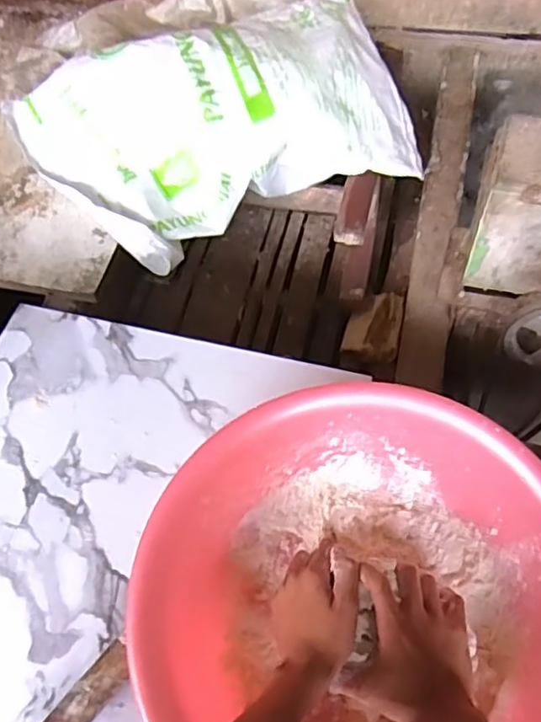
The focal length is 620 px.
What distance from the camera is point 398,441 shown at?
2.112 feet

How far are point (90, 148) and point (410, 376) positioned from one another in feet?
2.33

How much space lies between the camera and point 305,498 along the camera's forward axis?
675 millimetres

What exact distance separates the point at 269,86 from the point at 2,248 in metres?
0.58

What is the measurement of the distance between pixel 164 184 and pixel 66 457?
0.61 meters

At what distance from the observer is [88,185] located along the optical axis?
3.873 ft

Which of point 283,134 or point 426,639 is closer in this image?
point 426,639

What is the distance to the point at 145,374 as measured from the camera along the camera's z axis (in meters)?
0.79

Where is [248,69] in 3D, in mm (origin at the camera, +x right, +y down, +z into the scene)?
(-35, -500, 1106)

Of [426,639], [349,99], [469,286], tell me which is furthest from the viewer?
[349,99]

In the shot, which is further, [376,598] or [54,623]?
[54,623]

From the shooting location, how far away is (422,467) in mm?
650

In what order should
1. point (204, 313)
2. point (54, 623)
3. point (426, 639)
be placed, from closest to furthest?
1. point (426, 639)
2. point (54, 623)
3. point (204, 313)

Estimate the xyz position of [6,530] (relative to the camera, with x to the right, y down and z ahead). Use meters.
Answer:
(-0.297, 0.192, 0.708)

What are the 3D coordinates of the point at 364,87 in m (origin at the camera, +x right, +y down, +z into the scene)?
(0.173, -0.494, 1.145)

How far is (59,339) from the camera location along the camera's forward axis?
836 mm

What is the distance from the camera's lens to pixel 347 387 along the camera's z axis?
63.2cm

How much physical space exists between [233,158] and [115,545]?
2.322 feet

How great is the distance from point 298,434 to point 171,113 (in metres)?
0.75

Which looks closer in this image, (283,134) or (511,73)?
(283,134)

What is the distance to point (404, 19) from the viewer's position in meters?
1.47

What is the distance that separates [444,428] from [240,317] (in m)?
0.75

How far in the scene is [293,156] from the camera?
113.9 cm
